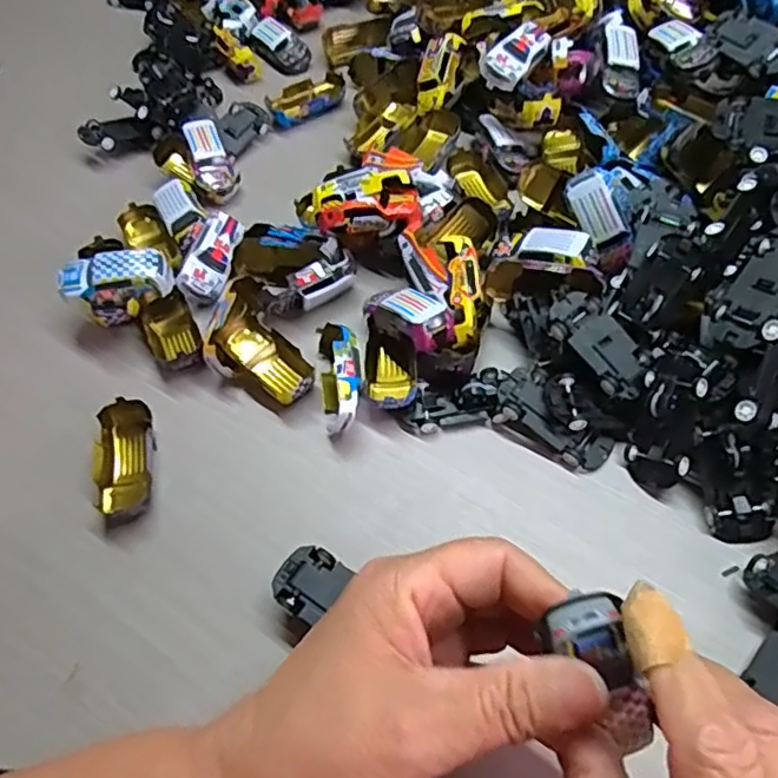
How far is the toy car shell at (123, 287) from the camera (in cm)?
40.6
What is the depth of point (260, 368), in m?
0.38
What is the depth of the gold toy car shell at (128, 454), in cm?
36.3
